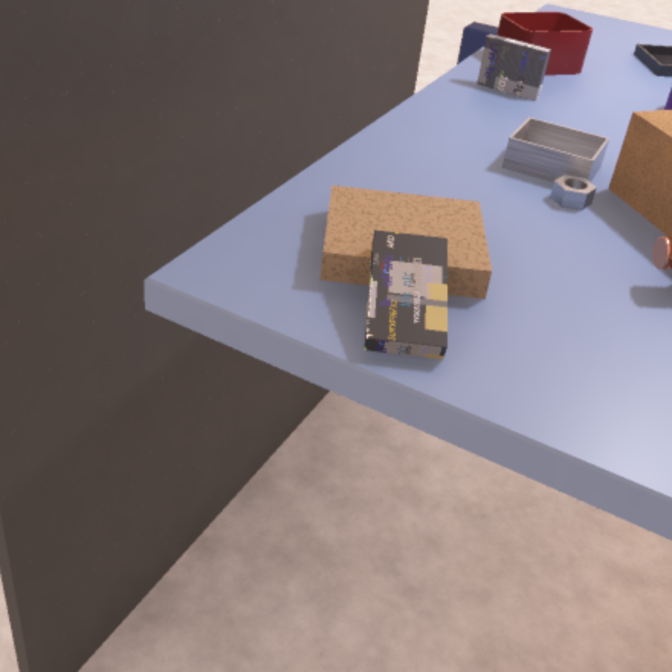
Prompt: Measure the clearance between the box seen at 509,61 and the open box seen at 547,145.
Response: 13.7cm

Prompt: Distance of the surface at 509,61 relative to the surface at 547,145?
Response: 17.0cm

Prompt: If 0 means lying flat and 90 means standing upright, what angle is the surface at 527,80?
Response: 90°

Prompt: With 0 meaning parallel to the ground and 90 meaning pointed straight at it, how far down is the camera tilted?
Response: 37°

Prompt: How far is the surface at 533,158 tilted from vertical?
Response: 0°

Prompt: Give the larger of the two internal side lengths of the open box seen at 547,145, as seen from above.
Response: 7.5cm

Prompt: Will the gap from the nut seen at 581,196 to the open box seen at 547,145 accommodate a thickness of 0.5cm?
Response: Yes

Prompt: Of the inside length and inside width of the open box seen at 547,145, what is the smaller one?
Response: 5.9cm

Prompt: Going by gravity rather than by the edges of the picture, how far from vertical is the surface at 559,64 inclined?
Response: 0°

